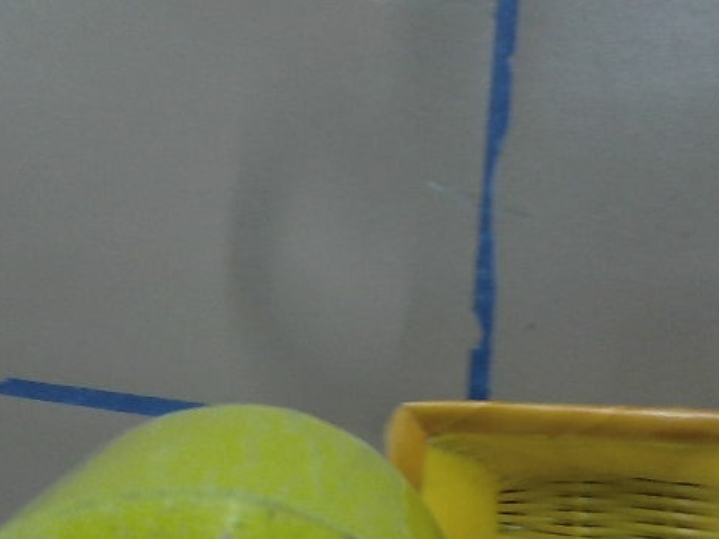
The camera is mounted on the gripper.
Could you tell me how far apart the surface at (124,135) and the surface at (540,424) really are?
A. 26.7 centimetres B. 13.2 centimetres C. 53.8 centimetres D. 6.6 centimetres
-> A
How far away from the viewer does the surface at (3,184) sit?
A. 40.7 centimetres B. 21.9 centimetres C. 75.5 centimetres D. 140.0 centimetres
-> A
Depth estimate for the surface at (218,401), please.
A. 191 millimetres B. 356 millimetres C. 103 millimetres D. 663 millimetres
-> B
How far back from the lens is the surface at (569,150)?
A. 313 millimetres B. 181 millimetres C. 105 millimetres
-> A
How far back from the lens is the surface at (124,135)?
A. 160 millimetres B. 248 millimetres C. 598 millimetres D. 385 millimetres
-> D
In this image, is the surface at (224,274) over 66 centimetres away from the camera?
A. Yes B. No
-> B
